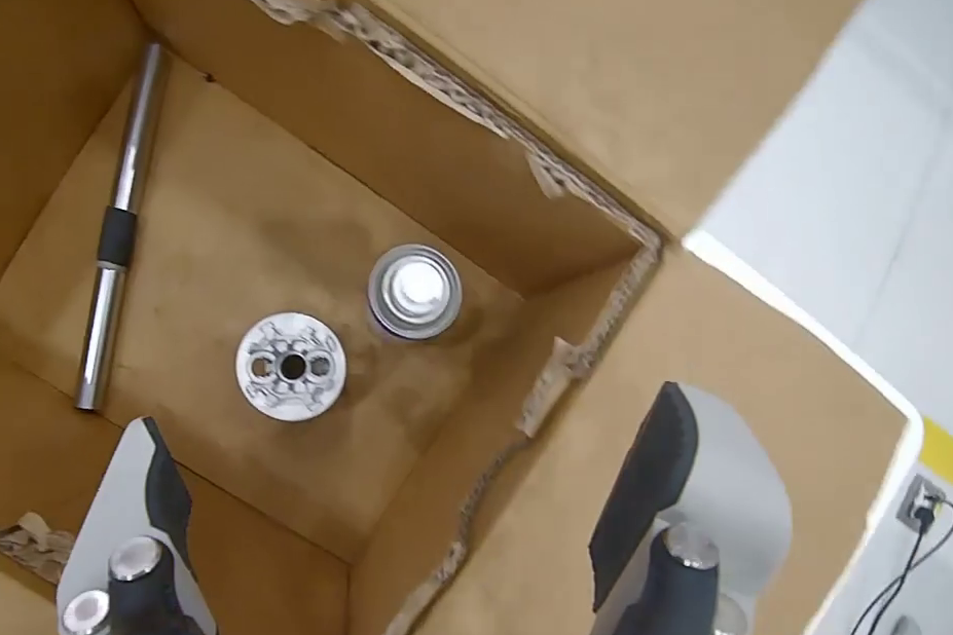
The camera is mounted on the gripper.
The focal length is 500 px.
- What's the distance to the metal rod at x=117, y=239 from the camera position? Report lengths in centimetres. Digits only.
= 30.0
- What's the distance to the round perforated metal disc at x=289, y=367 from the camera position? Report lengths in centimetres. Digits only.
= 28.3
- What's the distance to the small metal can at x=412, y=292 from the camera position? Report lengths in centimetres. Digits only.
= 28.3
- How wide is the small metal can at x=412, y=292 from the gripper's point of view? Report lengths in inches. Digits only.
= 2.1
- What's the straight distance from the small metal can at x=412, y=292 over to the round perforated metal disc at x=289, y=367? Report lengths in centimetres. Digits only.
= 8.1
